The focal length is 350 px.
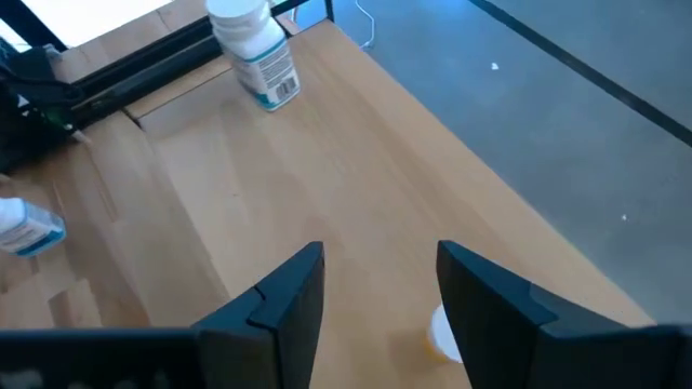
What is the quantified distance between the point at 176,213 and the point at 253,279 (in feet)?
0.805

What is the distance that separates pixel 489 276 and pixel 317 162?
19.9cm

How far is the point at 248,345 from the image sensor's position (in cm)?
4.6

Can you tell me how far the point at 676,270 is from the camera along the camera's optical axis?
3.762 ft

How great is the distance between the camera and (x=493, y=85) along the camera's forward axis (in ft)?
5.124

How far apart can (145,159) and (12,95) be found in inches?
6.73

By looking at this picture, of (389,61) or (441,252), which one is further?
(389,61)

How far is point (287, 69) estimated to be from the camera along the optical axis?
10.68 inches

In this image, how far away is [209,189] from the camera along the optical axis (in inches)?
10.24

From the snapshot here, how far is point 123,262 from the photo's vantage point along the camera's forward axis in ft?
1.300

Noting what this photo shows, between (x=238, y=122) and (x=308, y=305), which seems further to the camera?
(x=238, y=122)

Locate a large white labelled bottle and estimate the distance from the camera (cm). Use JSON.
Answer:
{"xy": [256, 54], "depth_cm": 24.5}

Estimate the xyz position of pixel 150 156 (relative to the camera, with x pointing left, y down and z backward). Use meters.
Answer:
(0.269, -0.052, -0.462)

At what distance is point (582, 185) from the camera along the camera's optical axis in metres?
1.306

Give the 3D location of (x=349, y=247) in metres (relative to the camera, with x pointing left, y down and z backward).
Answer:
(0.002, 0.035, -0.233)

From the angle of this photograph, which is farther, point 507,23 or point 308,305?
point 507,23

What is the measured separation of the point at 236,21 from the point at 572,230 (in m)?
1.341

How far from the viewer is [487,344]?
0.076 metres
